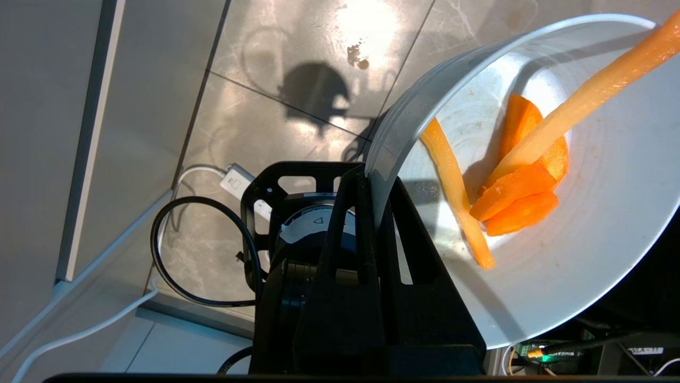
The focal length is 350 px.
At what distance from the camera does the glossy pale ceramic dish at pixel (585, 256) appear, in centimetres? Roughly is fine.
20 centimetres
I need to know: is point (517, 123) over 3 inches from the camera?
yes
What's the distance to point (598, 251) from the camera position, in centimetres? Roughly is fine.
19 centimetres
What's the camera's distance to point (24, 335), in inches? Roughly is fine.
14 inches
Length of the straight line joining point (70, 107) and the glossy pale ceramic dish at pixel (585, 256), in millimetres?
395 millimetres
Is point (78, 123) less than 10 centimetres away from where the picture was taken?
no
